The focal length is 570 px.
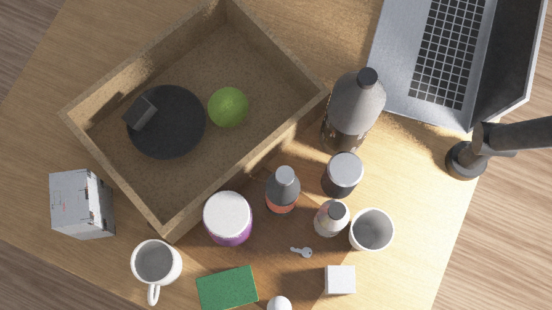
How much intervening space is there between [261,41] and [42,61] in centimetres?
46.0

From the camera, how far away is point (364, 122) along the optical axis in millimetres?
922

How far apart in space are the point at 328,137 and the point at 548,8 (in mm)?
1366

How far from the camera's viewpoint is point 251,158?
101.0cm

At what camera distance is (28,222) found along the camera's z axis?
1.09 m

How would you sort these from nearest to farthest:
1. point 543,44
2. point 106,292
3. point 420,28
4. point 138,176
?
point 138,176 → point 420,28 → point 106,292 → point 543,44

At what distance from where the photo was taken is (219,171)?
1.12m

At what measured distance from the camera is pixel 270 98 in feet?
3.82

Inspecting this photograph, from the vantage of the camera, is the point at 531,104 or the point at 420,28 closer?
the point at 420,28

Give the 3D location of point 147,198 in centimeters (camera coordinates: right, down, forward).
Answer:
(-25.0, 8.6, 110.5)

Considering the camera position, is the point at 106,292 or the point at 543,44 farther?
the point at 543,44

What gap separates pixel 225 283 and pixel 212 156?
0.831ft

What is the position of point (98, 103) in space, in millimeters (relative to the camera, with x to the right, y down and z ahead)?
(-337, -98, 1080)

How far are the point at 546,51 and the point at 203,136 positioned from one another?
1391mm

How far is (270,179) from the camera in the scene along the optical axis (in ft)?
3.15

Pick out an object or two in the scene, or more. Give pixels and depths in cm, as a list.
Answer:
- can (342, 174): 100.4 cm
- cube (339, 279): 102.6 cm
- box (81, 205): 93.5 cm
- bottle (352, 111): 90.2 cm

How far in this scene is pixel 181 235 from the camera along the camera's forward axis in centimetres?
107.6

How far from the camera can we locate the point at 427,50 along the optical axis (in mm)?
1190
